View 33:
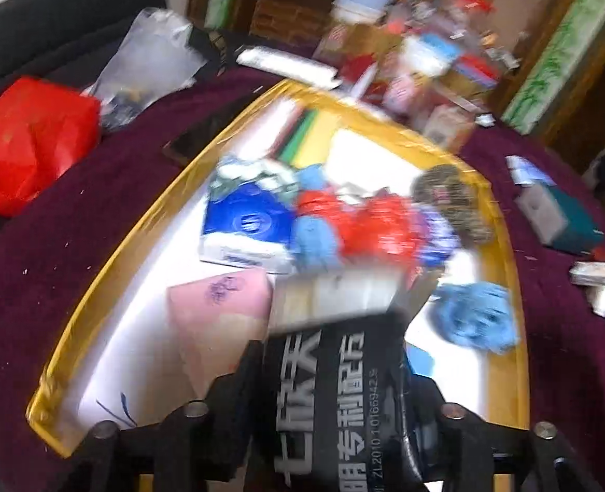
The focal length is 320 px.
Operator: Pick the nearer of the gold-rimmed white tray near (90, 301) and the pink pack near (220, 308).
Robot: The gold-rimmed white tray
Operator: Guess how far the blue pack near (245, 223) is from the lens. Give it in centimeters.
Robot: 17.3 centimetres
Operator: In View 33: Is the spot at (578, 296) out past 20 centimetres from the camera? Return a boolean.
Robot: True
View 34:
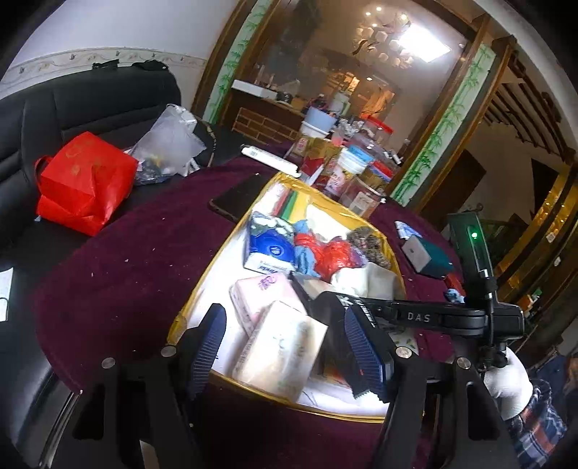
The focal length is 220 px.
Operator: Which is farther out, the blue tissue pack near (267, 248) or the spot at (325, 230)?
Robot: The spot at (325, 230)
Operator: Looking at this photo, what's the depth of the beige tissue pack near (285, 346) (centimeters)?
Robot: 13.6 centimetres
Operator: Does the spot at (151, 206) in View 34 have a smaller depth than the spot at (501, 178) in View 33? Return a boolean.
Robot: True
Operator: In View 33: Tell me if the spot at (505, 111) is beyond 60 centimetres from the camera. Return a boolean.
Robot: True
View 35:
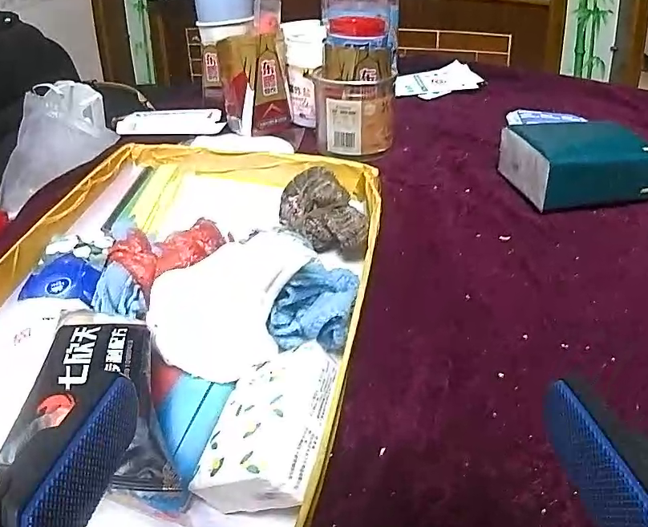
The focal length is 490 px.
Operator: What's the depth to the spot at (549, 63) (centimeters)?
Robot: 118.5 centimetres
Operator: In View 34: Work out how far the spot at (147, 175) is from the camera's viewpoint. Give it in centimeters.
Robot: 72.5 centimetres
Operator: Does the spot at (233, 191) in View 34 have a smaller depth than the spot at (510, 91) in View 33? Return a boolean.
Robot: True
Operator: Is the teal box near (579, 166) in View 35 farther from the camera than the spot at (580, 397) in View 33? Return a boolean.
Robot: True
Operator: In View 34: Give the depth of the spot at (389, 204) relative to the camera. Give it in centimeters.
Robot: 73.5 centimetres
